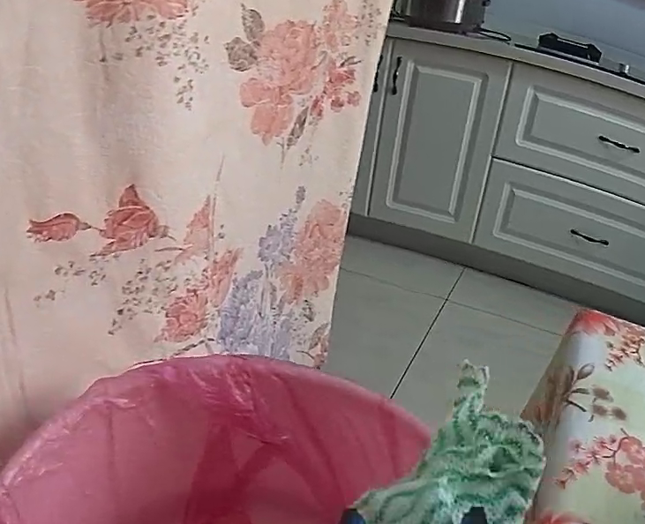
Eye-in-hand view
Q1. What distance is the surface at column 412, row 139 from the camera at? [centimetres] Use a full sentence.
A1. The distance between the lens and the surface at column 412, row 139 is 177.0 centimetres.

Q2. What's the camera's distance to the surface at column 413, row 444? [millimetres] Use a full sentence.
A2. The surface at column 413, row 444 appears at a camera distance of 251 millimetres.

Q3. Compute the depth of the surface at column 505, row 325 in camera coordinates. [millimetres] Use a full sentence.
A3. The estimated depth of the surface at column 505, row 325 from the camera is 1584 millimetres.

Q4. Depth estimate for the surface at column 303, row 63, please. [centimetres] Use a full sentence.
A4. Relative to the camera, the surface at column 303, row 63 sits at a depth of 47.3 centimetres.

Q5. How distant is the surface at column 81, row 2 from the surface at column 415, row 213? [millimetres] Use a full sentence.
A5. distance from the surface at column 415, row 213 to the surface at column 81, row 2 is roughly 1684 millimetres

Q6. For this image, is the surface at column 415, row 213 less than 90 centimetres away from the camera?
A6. Nope

